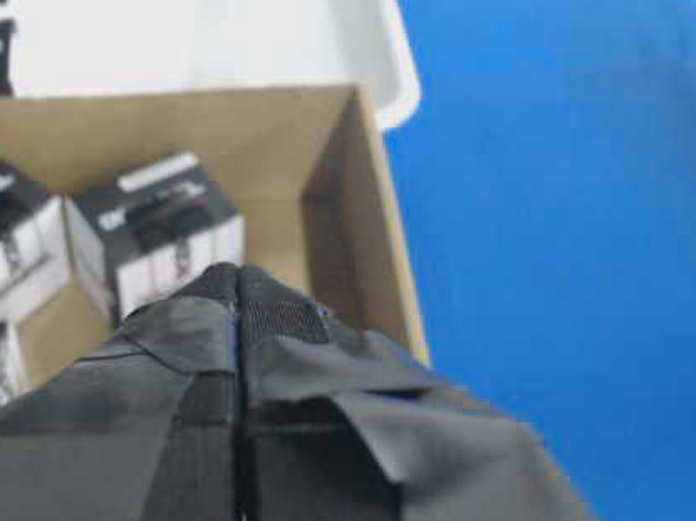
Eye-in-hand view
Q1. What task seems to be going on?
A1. The gripper seems to be picking or placing small boxes in an open container.

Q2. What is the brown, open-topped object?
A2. A cardboard box

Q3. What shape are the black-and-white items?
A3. Box-shaped, like small cuboids

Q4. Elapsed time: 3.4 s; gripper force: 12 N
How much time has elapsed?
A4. The elapsed time is 3.4 s.

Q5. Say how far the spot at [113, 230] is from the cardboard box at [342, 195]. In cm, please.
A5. From the spot at [113, 230] to the cardboard box at [342, 195] it is 12.5 cm.

